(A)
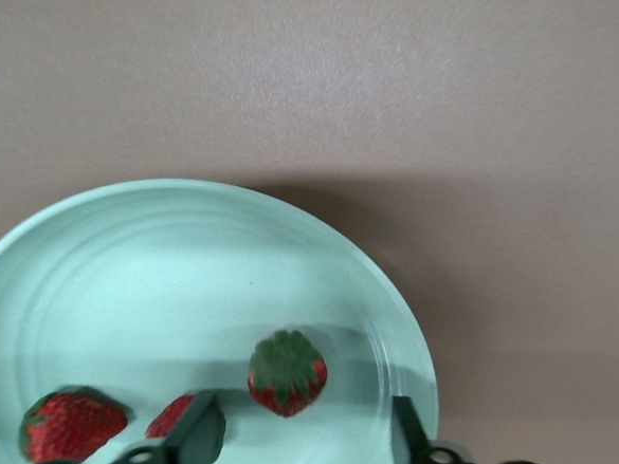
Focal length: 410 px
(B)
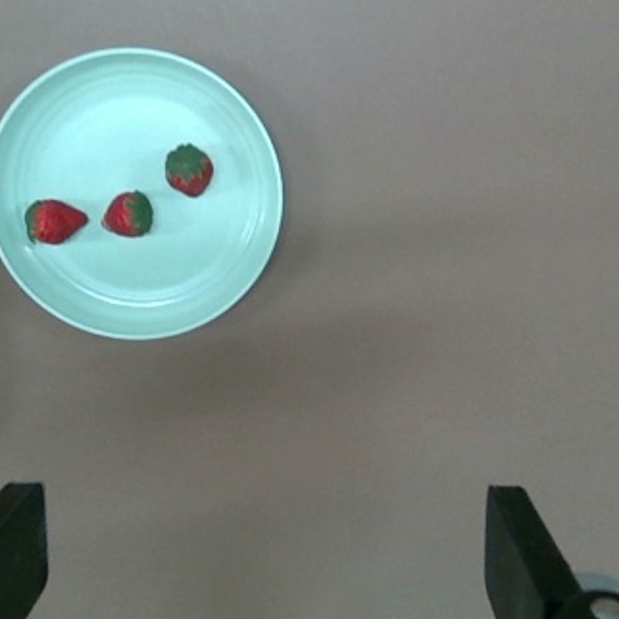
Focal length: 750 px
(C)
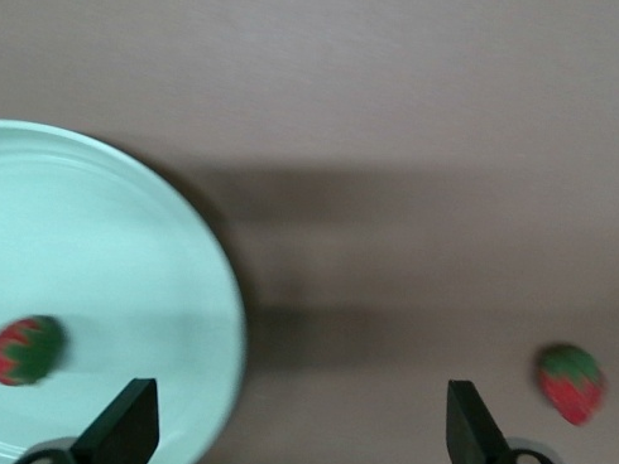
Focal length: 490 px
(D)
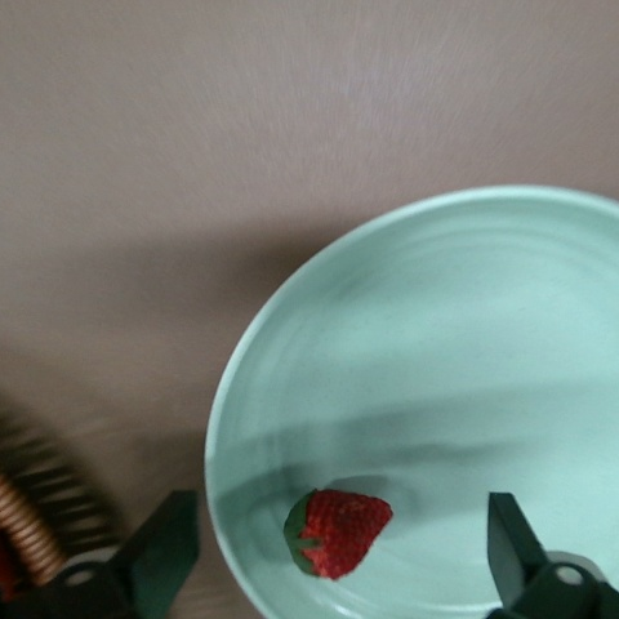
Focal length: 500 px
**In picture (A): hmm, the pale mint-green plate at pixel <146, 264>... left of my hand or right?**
left

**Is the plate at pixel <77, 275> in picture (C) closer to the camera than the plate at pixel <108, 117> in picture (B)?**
yep

